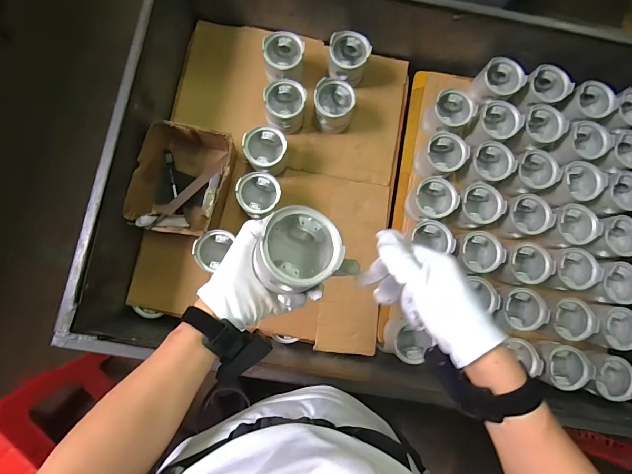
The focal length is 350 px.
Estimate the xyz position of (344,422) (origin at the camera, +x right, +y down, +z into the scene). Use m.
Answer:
(0.031, 0.204, 0.382)

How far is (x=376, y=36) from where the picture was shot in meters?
0.782

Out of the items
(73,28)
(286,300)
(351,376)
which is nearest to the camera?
(286,300)

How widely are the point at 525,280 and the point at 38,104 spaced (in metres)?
1.880

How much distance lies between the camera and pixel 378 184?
783 mm

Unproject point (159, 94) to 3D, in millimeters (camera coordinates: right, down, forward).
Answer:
(-325, -297, 721)

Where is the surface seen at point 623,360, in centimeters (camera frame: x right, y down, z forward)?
(59.4, 23.8, 66.8)

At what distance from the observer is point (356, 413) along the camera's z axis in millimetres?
412

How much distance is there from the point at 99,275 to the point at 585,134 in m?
1.013

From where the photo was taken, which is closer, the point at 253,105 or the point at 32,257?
the point at 253,105

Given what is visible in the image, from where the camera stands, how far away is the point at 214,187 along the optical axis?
0.742 metres

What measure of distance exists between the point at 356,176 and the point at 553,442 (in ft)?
1.934

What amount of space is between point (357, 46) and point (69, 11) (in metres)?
1.385

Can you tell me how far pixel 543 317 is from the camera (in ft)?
2.214

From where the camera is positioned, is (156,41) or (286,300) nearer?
(286,300)

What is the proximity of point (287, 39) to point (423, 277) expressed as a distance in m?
0.633

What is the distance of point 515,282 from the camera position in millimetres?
715

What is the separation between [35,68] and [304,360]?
1.630 m

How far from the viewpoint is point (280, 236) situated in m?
0.405

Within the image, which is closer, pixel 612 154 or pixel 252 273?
pixel 252 273

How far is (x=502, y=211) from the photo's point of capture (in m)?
0.698

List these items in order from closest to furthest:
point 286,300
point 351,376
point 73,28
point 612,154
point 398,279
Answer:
point 398,279
point 286,300
point 351,376
point 612,154
point 73,28

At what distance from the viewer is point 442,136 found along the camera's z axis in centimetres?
72.1
